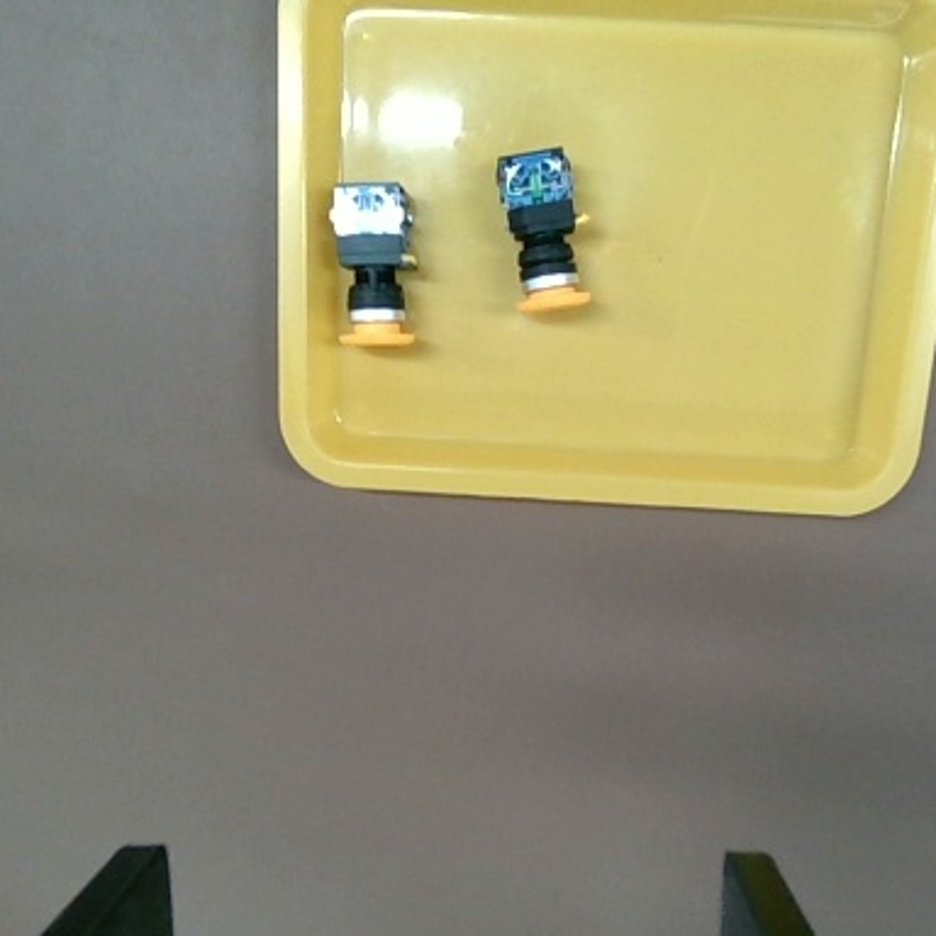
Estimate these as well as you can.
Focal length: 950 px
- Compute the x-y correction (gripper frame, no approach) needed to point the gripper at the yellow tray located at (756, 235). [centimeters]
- 13.9 centimeters to the right, 17.5 centimeters up
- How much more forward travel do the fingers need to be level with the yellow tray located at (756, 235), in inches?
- about 13.7 inches
